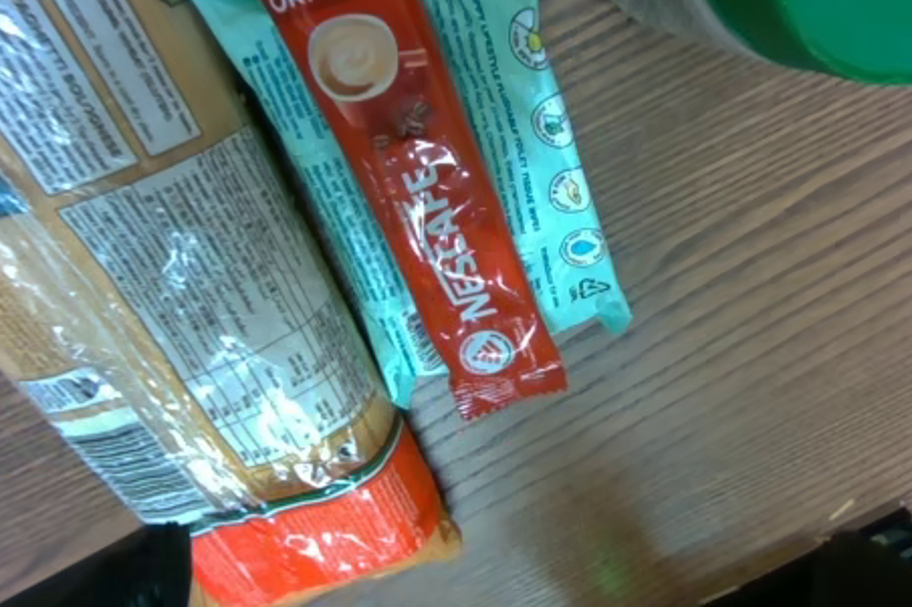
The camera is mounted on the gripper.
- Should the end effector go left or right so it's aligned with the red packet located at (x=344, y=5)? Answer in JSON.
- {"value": "left"}
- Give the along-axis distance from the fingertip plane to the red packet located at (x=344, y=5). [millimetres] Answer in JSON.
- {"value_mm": 65}
